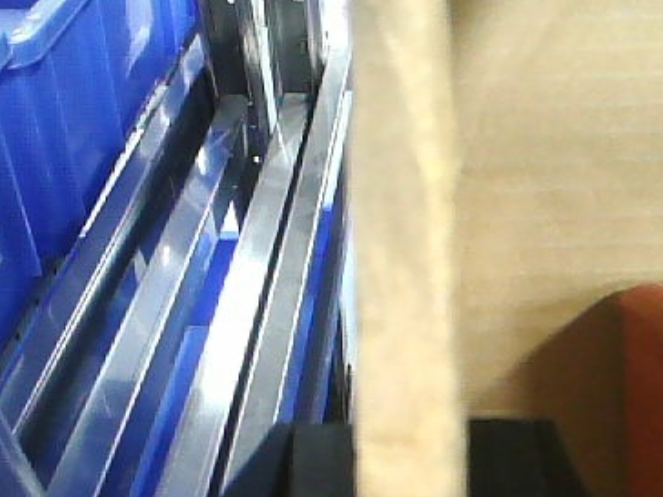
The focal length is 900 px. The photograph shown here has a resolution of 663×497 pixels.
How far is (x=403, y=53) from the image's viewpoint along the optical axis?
2.92 inches

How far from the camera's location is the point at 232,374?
1.738 feet

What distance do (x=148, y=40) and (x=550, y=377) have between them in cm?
68.1

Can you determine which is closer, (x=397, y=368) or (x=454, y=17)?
(x=397, y=368)

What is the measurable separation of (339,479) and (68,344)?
490 mm

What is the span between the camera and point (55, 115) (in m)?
0.635

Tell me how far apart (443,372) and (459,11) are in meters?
0.186

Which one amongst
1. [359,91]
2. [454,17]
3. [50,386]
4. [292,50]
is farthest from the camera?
[292,50]

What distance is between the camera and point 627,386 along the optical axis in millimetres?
254

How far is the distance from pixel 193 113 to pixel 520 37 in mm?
608

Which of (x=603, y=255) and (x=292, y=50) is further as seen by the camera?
(x=292, y=50)

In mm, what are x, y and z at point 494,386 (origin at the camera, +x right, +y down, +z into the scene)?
(48, 41, 264)

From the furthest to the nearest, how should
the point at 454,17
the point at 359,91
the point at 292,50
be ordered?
the point at 292,50 > the point at 454,17 > the point at 359,91

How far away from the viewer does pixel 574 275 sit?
0.257 metres

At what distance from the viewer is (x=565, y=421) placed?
0.265 meters

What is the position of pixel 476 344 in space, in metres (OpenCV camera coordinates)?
(0.042, 0.028, 0.262)

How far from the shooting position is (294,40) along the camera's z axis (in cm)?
84.5

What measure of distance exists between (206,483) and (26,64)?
0.941 ft

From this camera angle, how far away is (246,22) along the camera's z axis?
2.648 feet

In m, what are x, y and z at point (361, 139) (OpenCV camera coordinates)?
(0.002, -0.009, 0.075)

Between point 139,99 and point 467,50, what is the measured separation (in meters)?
0.634

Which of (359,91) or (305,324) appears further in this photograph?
(305,324)

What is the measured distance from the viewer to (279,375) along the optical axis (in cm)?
53.1
